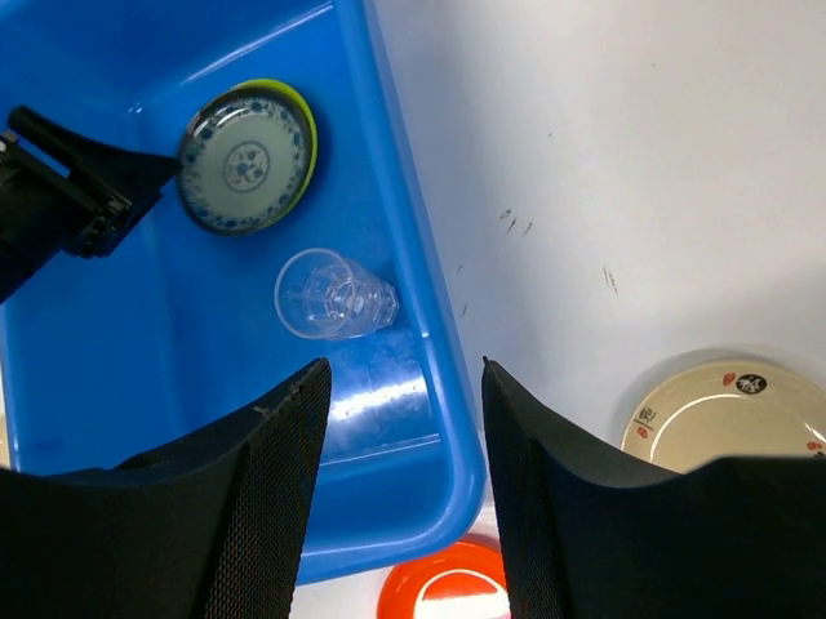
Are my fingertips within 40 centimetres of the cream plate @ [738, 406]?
yes
